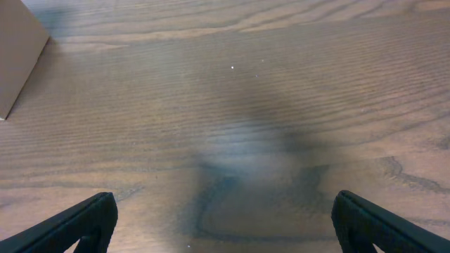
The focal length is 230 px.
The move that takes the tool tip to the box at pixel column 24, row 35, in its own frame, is 22.9cm to the left, 5.7cm up and 20.5cm forward.
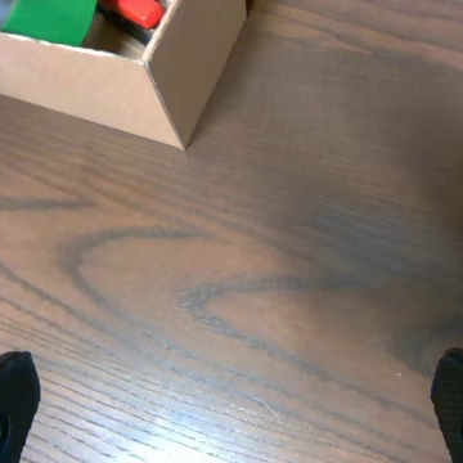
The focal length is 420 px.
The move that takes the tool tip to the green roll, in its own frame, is 13.0cm to the left, 8.4cm up and 24.6cm forward.
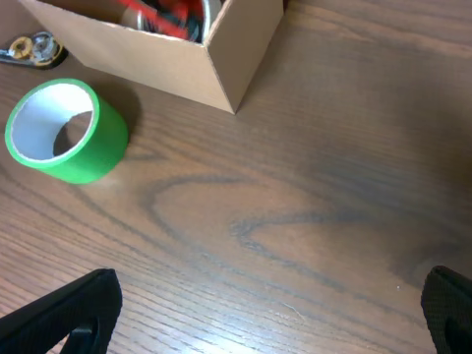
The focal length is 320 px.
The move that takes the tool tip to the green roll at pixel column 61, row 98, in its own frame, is 20.5cm to the left, 1.1cm up and 23.9cm forward.
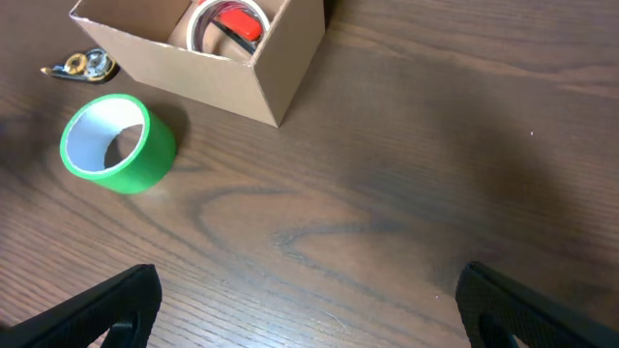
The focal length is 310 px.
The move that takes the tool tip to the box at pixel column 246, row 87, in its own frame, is 5.3cm to the left, 2.6cm up and 20.0cm forward.
